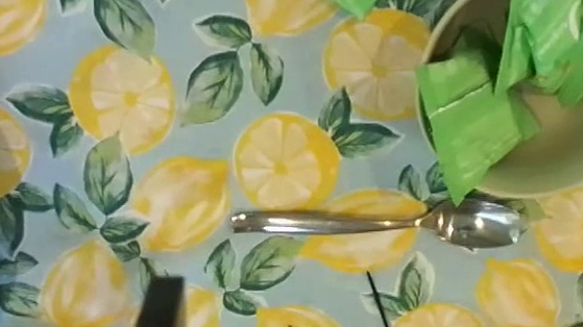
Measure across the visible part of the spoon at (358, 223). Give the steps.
Actual size ~ 20.8 cm
Edge pixels: (229, 223), (520, 223)
Apparent size = 520 - 229 = 291 px
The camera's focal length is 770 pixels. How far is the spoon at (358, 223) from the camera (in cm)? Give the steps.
Depth = focal length * actual size / apparent size = 770 * 20.8 / 291 = 55.0 cm
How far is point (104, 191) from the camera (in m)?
0.564
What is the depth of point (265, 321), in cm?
60.2
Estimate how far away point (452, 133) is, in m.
0.461
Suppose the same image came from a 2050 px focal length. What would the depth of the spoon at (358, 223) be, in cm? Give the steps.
Depth = focal length * actual size / apparent size = 2050 * 20.8 / 291 = 146.5 cm
